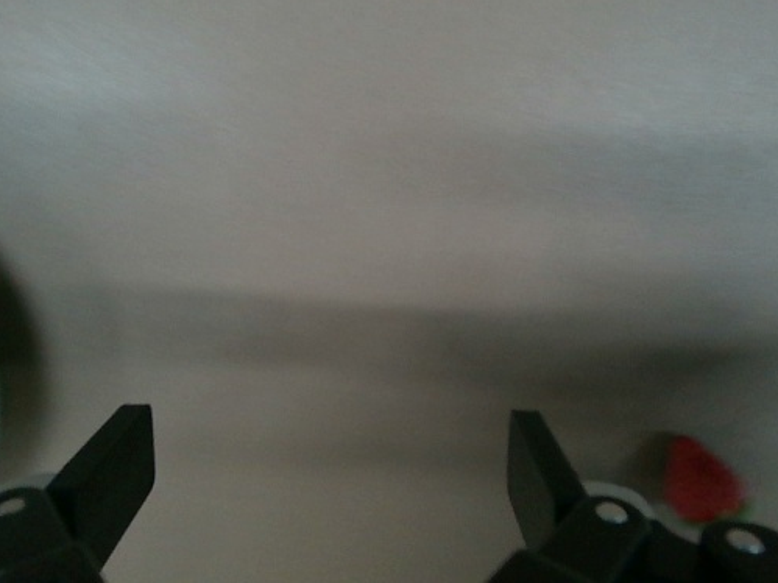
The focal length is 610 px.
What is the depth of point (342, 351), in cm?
26.5
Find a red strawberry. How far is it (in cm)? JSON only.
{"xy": [702, 488], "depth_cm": 25.5}
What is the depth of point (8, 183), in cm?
25.3
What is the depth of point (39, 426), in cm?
26.9
